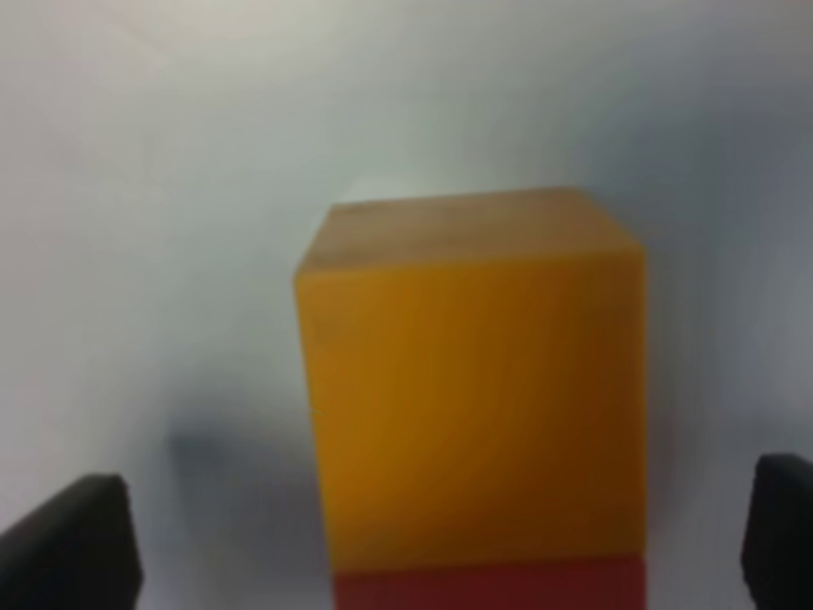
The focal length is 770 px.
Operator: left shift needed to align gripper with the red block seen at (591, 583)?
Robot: no
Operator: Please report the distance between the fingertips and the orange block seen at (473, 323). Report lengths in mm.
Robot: roughly 39 mm
